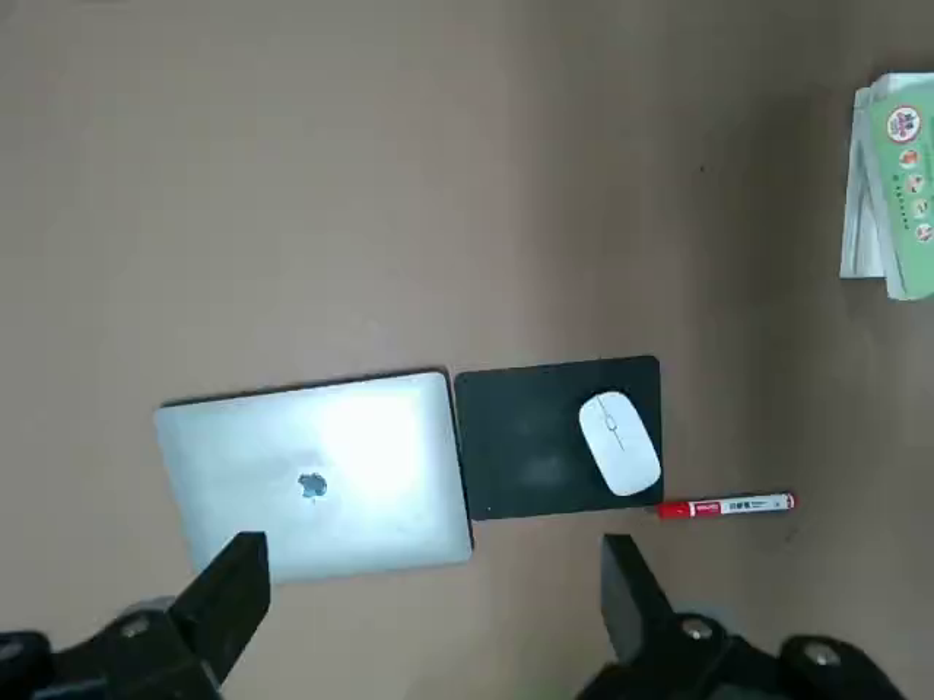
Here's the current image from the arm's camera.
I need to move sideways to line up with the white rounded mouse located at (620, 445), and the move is 15.1 centimeters right.
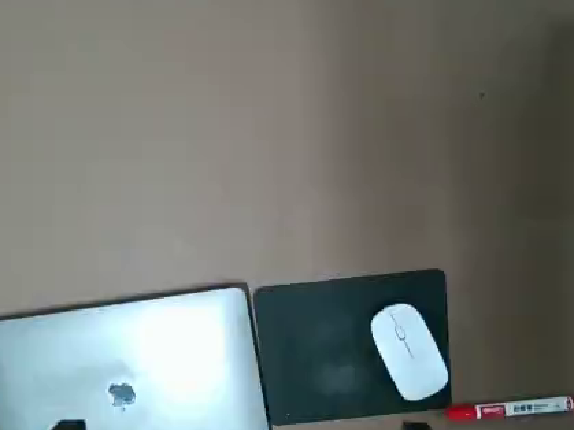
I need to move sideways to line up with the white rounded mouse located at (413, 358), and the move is 14.6 centimeters right.
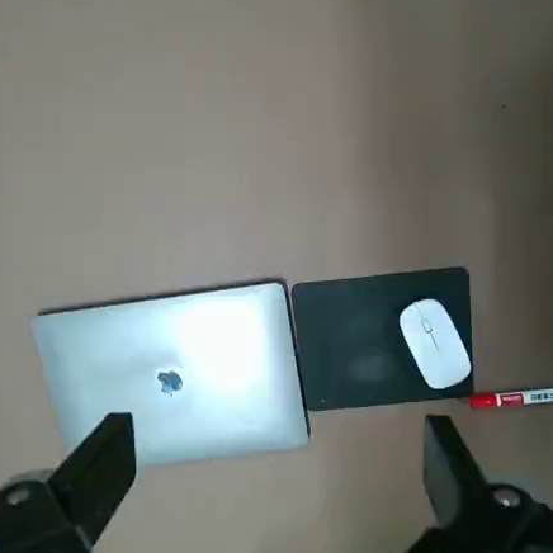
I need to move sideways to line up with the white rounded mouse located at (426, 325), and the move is 13.5 centimeters right.
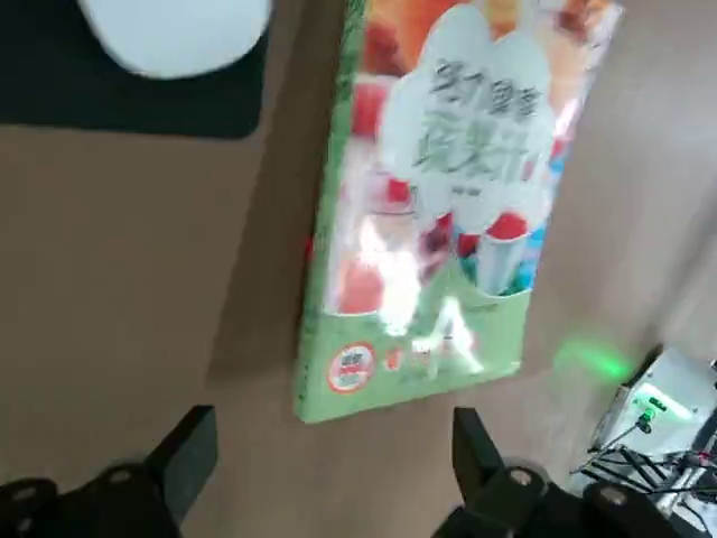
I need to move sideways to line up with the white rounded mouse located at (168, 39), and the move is 4.8 centimeters left.
